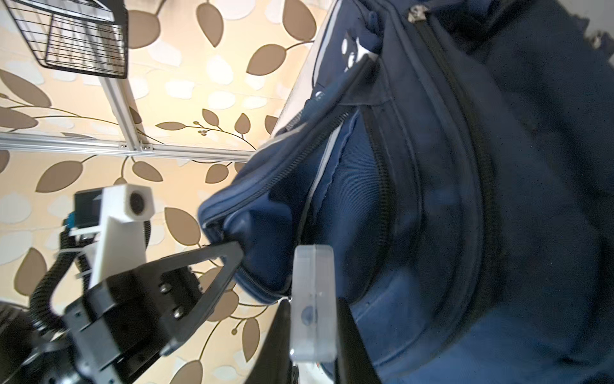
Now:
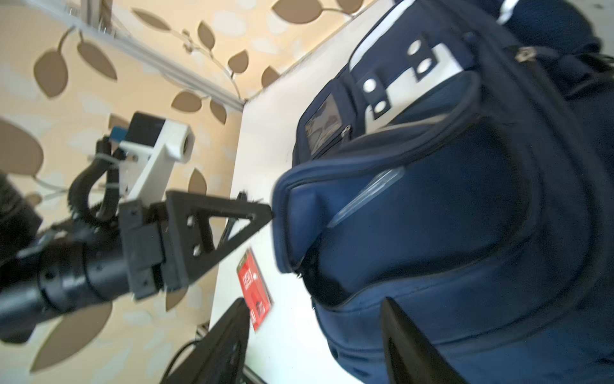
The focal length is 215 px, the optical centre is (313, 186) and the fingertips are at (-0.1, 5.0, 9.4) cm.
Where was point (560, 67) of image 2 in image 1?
[470, 6]
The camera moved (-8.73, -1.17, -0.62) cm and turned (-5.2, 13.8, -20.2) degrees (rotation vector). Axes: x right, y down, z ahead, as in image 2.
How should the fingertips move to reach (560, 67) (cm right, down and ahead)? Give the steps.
Same point in image 1: (470, 6)
Lens distortion: small
Without the rotation = (470, 6) rotated by (5.2, -13.8, 20.2) degrees = (457, 56)
Disparity in x = 457 - 560 = -103 px
Pixels from centre = 457 - 313 = 144 px
Depth = (focal length × move right - pixels from centre × move ahead) / disparity = (215 × (-8.73) - 144 × (-0.62)) / (-103) = (-1876.95 - (-89.28)) / (-103) = -1787.67 / (-103) = 17.4 cm
Right of the camera ≈ 20.1 cm
Down from the camera ≈ -9.1 cm
Offset = (right, down, depth) - fingertips = (20.1, -9.1, 17.4) - (-0.1, 5.0, 9.4) = (20.2, -14.1, 8.0) cm
If I closed now, would that point be between the fingertips? no
